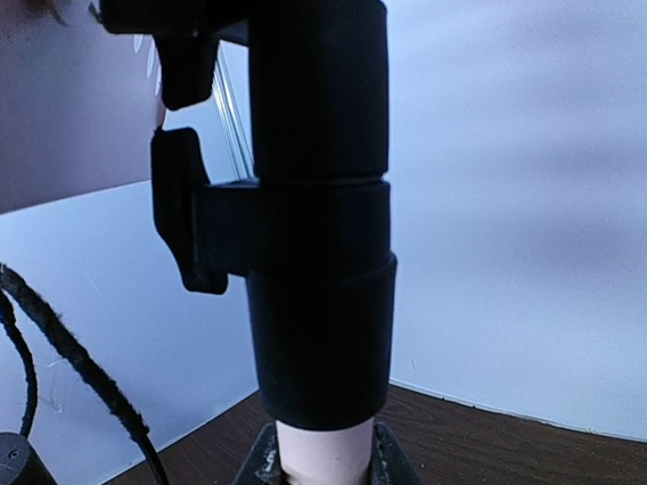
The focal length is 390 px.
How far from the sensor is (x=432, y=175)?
0.471 m

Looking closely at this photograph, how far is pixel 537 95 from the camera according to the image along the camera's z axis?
0.338m

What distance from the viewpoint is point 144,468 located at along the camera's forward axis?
1.771 ft

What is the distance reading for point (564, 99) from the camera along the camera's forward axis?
1.044 feet

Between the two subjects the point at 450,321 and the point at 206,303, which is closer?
the point at 450,321

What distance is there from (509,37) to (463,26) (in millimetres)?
57

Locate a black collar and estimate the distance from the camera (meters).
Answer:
(321,247), 0.056 meters

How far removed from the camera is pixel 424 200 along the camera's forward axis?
492 millimetres

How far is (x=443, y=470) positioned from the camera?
1.393 feet

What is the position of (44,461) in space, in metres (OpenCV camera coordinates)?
(-0.493, 0.394, 0.488)

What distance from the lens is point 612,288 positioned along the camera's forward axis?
33.9 cm

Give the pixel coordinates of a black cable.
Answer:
[55,327]

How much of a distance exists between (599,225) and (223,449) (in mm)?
624

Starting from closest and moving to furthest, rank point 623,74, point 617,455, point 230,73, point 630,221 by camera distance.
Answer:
1. point 623,74
2. point 630,221
3. point 617,455
4. point 230,73

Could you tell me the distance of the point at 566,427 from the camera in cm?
41.8

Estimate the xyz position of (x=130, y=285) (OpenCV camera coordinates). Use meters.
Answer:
(-0.339, 0.076, 0.621)

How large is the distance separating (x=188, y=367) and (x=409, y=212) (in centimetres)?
50.4

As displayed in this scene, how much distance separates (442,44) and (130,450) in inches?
32.72

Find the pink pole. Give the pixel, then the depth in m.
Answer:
[321, 458], 0.067 m

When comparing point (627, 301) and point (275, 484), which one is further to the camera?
point (627, 301)
